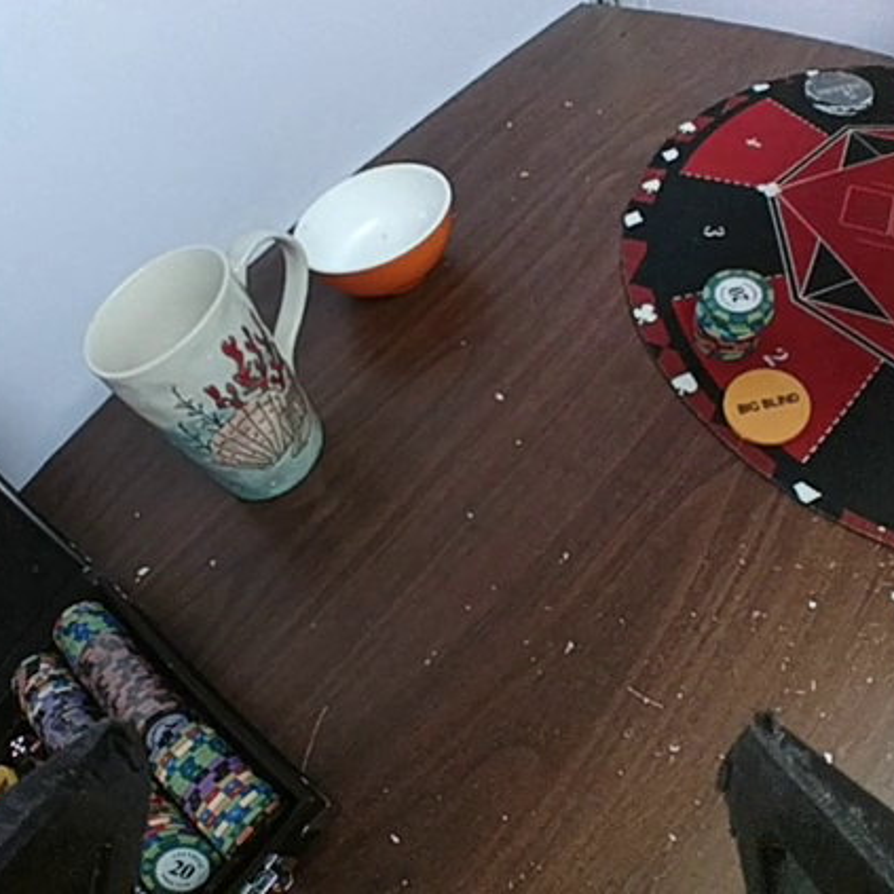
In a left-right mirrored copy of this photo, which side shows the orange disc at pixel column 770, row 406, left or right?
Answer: Left
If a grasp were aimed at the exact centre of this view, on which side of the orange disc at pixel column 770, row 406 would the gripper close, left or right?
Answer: Left
